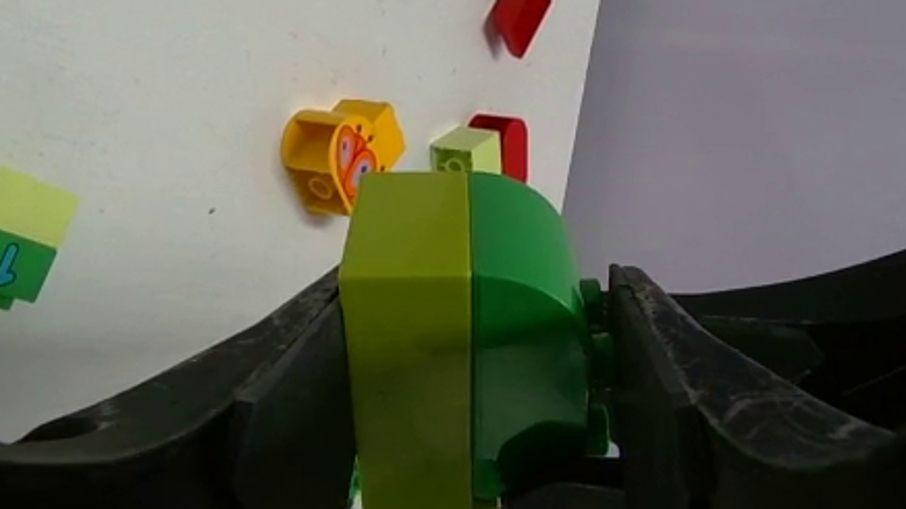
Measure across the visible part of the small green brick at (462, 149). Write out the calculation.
True size: about 4.5 cm
Opposite edges: (433, 148), (499, 151)
Size in the image = sqrt((499 - 433)^2 + (151 - 148)^2) = 66 px
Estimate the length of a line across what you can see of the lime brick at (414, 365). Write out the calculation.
True size: about 1.9 cm
Opposite edges: (350, 366), (471, 365)
Size in the image = sqrt((471 - 350)^2 + (366 - 365)^2) = 121 px
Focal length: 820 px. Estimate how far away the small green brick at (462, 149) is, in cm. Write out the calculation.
Depth = focal length * true size / size in the image = 820 * 4.5 / 66 = 55.9 cm
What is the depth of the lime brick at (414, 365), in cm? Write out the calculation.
Depth = focal length * true size / size in the image = 820 * 1.9 / 121 = 12.9 cm
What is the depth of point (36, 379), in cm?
30.8
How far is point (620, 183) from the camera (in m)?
0.807
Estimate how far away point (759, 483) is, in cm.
5.6
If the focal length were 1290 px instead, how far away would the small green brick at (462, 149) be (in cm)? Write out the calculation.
Depth = focal length * true size / size in the image = 1290 * 4.5 / 66 = 88.0 cm
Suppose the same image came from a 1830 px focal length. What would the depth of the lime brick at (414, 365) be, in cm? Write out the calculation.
Depth = focal length * true size / size in the image = 1830 * 1.9 / 121 = 28.7 cm
